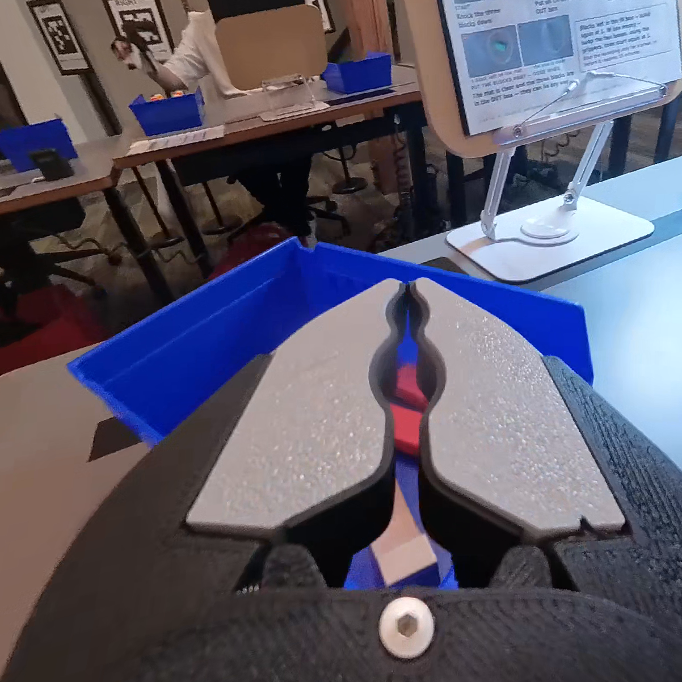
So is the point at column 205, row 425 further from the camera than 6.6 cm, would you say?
yes
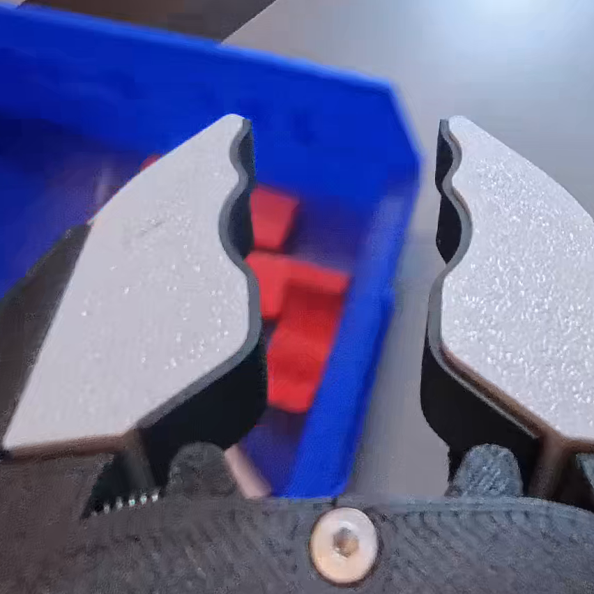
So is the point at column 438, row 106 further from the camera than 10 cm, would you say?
yes
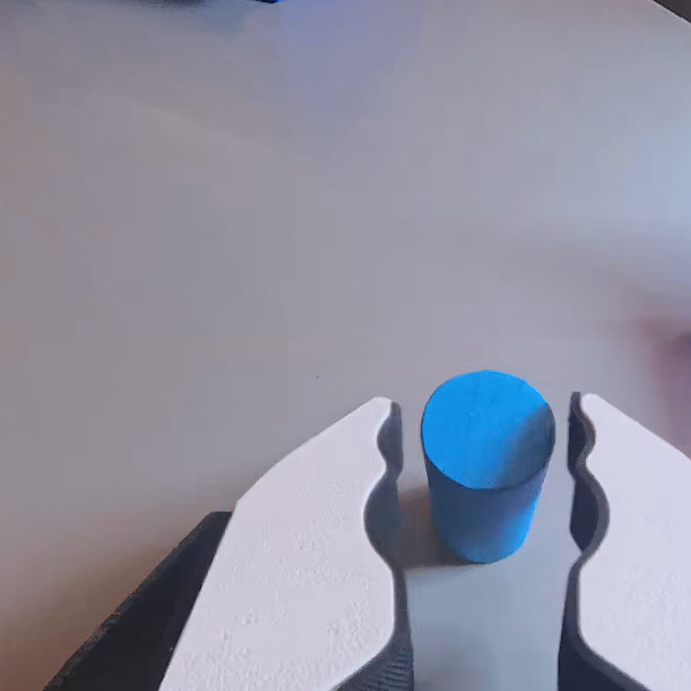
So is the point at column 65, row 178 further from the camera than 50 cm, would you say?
no
